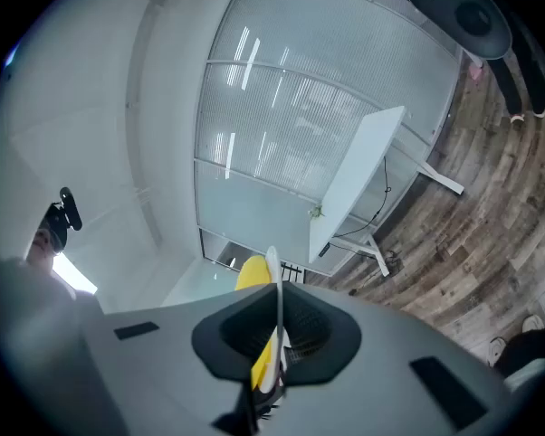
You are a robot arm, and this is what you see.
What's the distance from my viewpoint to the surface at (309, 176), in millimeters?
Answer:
1292 mm
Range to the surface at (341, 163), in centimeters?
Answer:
113.4 cm
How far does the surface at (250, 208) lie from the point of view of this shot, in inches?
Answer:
66.0 in
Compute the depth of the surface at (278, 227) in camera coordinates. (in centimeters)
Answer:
173.7 cm
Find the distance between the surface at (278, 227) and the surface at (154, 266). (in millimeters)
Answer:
2939 mm
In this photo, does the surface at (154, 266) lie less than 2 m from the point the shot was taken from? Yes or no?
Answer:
no
